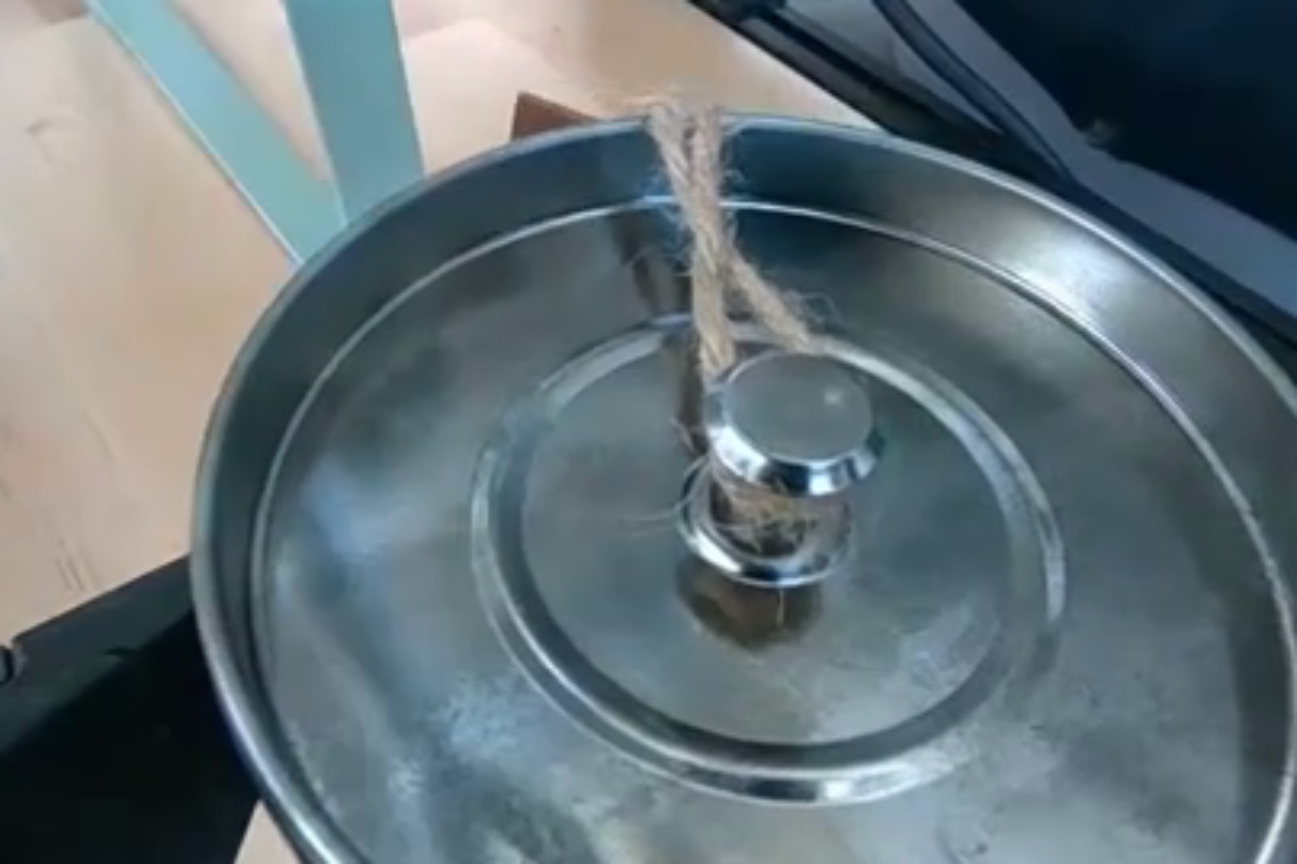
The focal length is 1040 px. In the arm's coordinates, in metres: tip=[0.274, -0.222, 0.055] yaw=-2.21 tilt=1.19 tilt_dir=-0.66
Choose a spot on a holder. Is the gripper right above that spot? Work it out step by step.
Holder: pixel (788, 499)
Going straight down, the gripper lands at: (697, 589)
Gap right in the picture ≈ 0.003 m
Gap up in the picture ≈ -0.013 m, after correcting for the viewing angle (in raw pixels, the point is above the landing spot)
Picture right, in the arm's axes = (cos(yaw), sin(yaw)) = (cos(-2.21), sin(-2.21)) = (-0.597, -0.803)
Picture up, in the arm's axes = (-sin(yaw), cos(yaw)) = (0.803, -0.597)
Move = gap right · picture right + gap up · picture up = 0.003 · (-0.597, -0.803) + (-0.013) · (0.803, -0.597) = (-0.012, 0.005) m
Target = tip + move = (0.274, -0.222) + (-0.012, 0.005) = (0.262, -0.217) m
Distance to move = √((-0.012)² + 0.005²) = 0.013 m
Lined up (within 0.02 m)? 0.013 < 0.02, so yes
